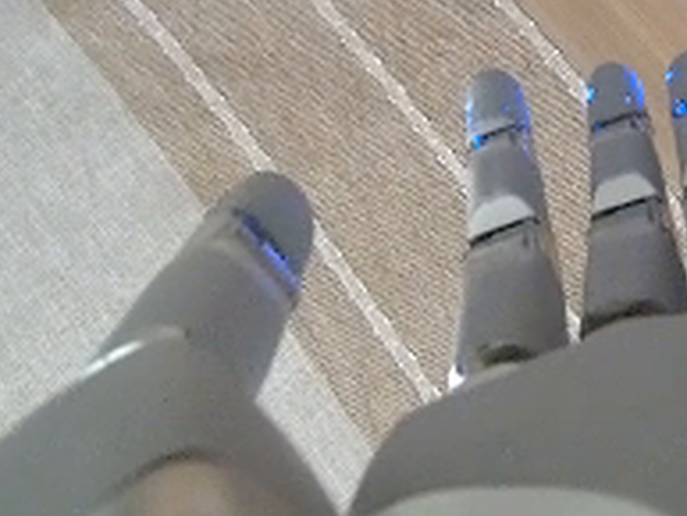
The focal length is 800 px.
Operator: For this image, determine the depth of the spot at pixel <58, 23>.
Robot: 703 millimeters.
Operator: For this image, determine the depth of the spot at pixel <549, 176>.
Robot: 571 millimeters.
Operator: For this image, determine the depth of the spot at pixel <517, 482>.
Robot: 68 millimeters.
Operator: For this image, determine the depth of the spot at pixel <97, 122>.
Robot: 684 millimeters.
